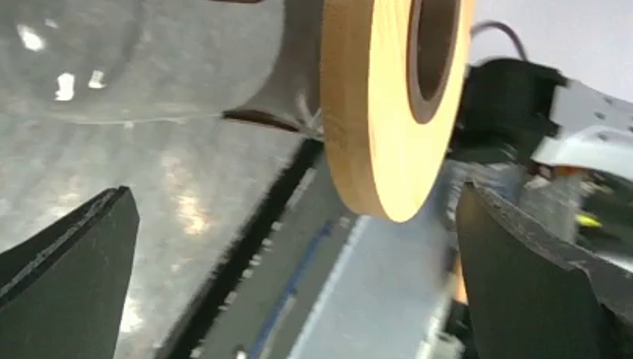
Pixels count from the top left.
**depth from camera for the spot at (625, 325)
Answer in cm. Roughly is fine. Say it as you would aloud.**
Eight centimetres.

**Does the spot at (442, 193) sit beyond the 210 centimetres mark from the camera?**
Nope.

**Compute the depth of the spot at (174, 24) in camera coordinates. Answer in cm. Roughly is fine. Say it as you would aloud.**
Thirty-two centimetres.

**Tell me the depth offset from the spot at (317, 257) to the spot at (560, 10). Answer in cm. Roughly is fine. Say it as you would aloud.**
Twenty-nine centimetres.

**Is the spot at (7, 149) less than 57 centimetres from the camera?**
Yep.

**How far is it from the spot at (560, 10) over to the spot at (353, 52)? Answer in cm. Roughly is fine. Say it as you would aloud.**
Seventy-seven centimetres.

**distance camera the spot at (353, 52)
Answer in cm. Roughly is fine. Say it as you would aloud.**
Sixteen centimetres.

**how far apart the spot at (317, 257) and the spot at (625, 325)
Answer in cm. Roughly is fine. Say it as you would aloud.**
Forty-seven centimetres.

